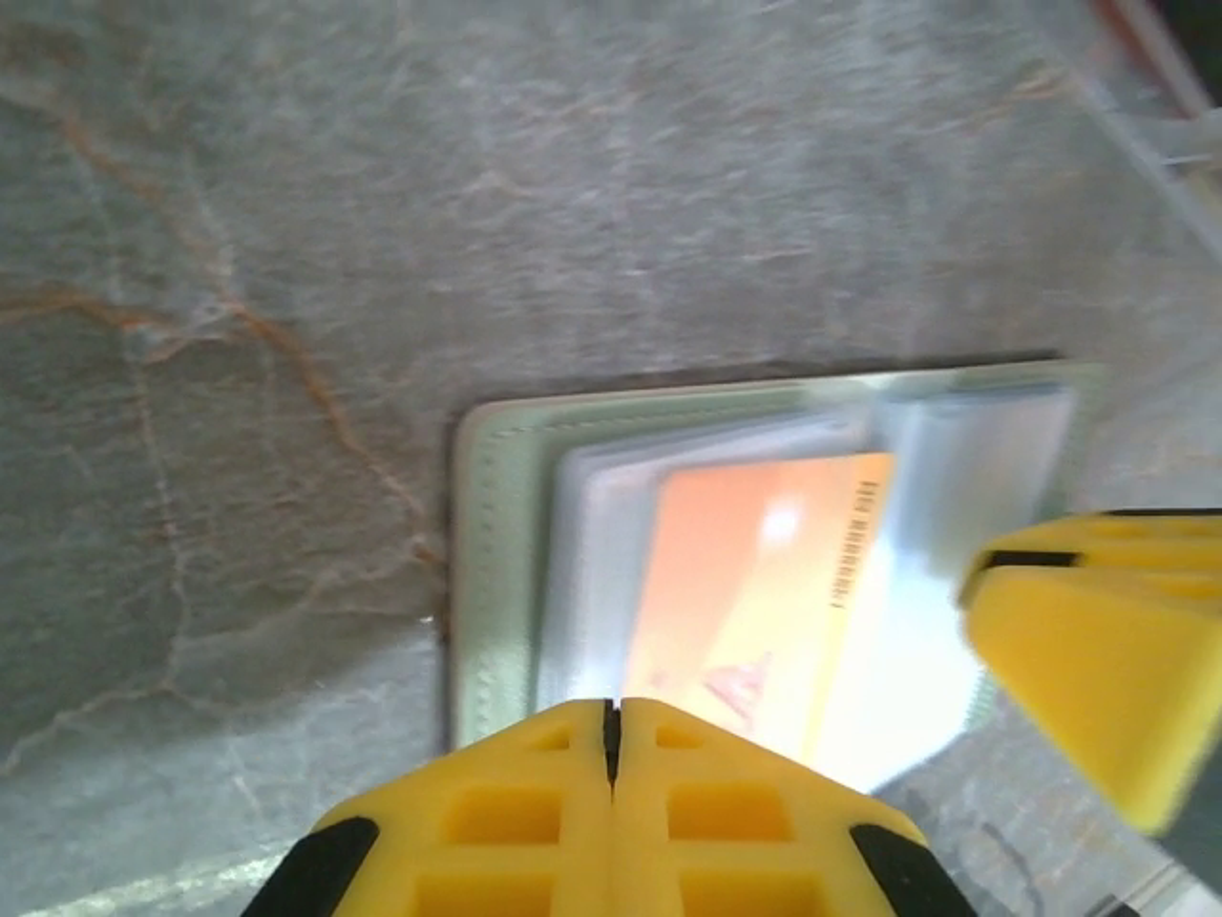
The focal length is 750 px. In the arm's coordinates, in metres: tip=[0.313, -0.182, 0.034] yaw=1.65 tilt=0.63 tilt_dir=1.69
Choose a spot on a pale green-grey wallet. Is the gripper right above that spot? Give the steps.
Pale green-grey wallet: at (493, 575)
Spot straight below the gripper: (521, 644)
Gap right in the image ~ -0.004 m
Gap up in the image ~ 0.013 m
Image right, in the arm's axes = (cos(yaw), sin(yaw)) = (cos(1.65), sin(1.65)) = (-0.079, 0.997)
Image up, in the arm's axes = (-sin(yaw), cos(yaw)) = (-0.997, -0.079)
Move = gap right * image right + gap up * image up = -0.004 * (-0.079, 0.997) + 0.013 * (-0.997, -0.079) = (-0.013, -0.005) m
Goal = tip + move = (0.313, -0.182) + (-0.013, -0.005) = (0.300, -0.187) m
Distance to move = sqrt((-0.013)**2 + (-0.005)**2) = 0.014 m
Lined up (within 0.02 m)? 0.014 < 0.02, so yes
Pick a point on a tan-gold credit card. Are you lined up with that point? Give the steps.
Tan-gold credit card: at (764, 602)
Spot straight below the gripper: (521, 644)
Gap right in the image ~ 0.043 m
Gap up in the image ~ -0.005 m, ignoring height (the point only appears above the landing spot because of the viewpoint)
Image right, in the arm's axes = (cos(yaw), sin(yaw)) = (cos(1.65), sin(1.65)) = (-0.079, 0.997)
Image up, in the arm's axes = (-sin(yaw), cos(yaw)) = (-0.997, -0.079)
Move = gap right * image right + gap up * image up = 0.043 * (-0.079, 0.997) + (-0.005) * (-0.997, -0.079) = (0.002, 0.043) m
Goal = tip + move = (0.313, -0.182) + (0.002, 0.043) = (0.315, -0.139) m
Distance to move = sqrt(0.002**2 + 0.043**2) = 0.043 m
Lined up (within 0.02 m)? 0.043 >= 0.02, so no
